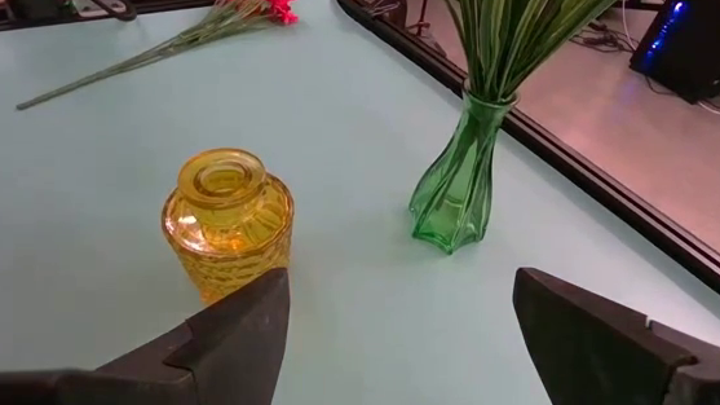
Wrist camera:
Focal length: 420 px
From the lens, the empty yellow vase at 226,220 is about 0.22 meters away.
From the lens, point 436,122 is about 0.45 meters away.
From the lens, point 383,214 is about 0.35 meters away.
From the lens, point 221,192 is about 0.22 meters away.
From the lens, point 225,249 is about 0.22 meters away.
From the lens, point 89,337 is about 0.26 meters away.
